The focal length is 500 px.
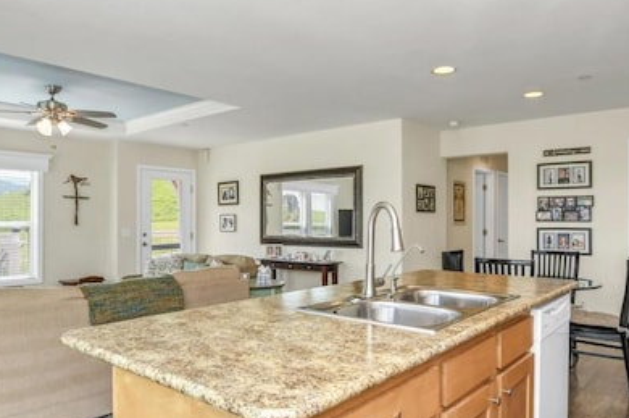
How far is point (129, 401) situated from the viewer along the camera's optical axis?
4.51ft

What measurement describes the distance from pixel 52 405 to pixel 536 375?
2.51 metres

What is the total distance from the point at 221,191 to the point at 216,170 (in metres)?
0.36

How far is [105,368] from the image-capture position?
2911 mm

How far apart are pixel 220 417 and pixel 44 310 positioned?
1986 mm

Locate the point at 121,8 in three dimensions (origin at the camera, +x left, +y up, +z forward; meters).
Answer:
(1.01, 1.04, 2.60)

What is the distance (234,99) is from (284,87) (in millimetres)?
615

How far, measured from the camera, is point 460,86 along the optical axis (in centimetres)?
419

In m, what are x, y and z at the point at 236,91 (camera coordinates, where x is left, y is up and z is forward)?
(0.68, 1.01, 4.30)

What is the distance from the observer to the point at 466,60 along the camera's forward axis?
3.51 metres

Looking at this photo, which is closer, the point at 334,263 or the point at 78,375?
the point at 78,375

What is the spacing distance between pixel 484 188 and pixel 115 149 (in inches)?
214

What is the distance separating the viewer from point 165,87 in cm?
418

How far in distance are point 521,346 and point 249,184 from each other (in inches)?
214

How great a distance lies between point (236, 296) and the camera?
11.9 ft

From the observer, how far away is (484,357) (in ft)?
5.81

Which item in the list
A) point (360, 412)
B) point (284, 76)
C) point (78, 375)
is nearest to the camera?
point (360, 412)

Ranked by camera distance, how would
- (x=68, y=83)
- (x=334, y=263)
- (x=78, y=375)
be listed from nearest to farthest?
(x=78, y=375), (x=68, y=83), (x=334, y=263)

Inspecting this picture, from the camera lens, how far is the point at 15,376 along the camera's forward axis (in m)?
2.57

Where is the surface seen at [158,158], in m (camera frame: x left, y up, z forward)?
(2.34, 0.75, 7.46)

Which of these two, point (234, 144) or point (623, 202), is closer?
point (623, 202)

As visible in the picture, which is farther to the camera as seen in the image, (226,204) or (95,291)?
(226,204)

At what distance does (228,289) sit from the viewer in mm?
3576
